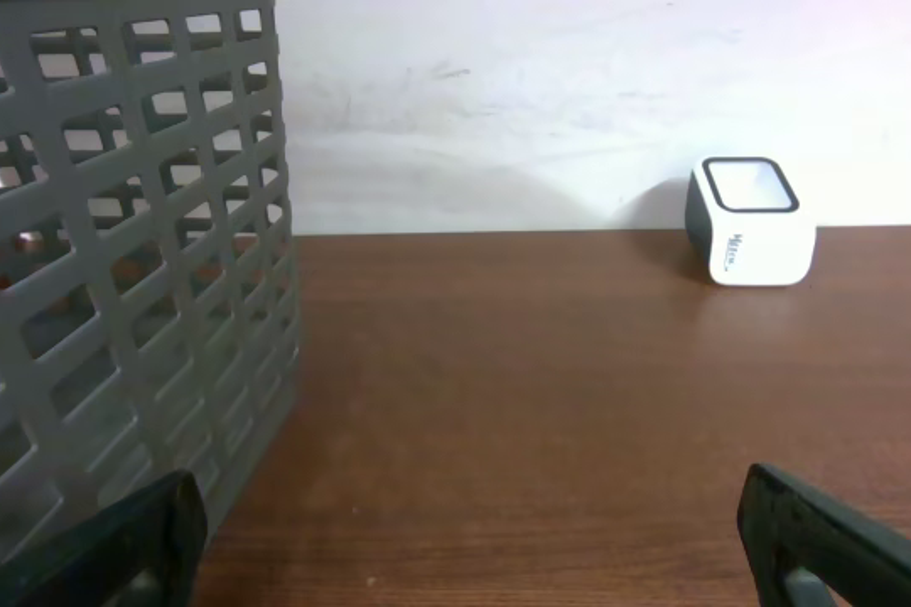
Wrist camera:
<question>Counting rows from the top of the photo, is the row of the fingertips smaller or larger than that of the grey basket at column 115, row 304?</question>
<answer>Larger.</answer>
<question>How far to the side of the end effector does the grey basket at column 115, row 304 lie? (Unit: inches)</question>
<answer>Left by 4.7 in.</answer>
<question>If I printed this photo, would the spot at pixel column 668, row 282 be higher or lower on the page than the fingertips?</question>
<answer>Higher.</answer>
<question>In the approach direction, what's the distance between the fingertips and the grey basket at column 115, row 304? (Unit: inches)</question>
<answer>Roughly 3.7 in.</answer>
